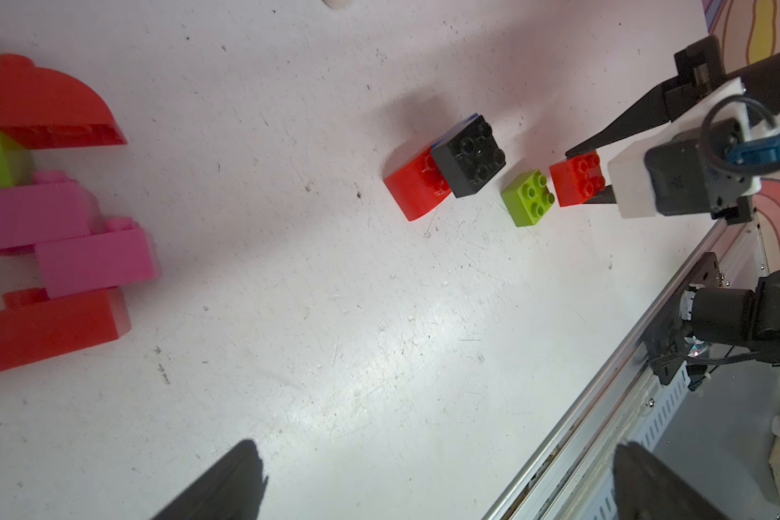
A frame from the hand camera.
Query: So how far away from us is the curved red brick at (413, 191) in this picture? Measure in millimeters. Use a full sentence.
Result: The camera is separated from the curved red brick at (413, 191) by 228 mm.
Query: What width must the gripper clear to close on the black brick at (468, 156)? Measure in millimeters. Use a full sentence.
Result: The black brick at (468, 156) has a width of 37 mm.
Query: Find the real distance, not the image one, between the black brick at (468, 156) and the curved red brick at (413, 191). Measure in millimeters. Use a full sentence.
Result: As the crow flies, the black brick at (468, 156) to the curved red brick at (413, 191) is 43 mm.
